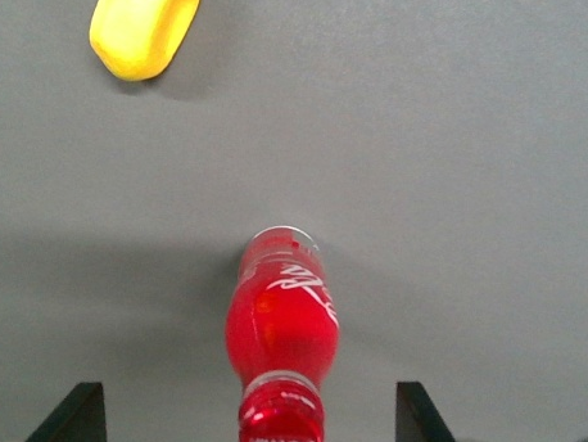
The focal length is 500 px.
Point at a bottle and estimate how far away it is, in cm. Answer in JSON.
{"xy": [281, 329], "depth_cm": 19.4}
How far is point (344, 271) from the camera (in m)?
0.329
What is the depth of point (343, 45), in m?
0.298
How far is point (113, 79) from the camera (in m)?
0.300
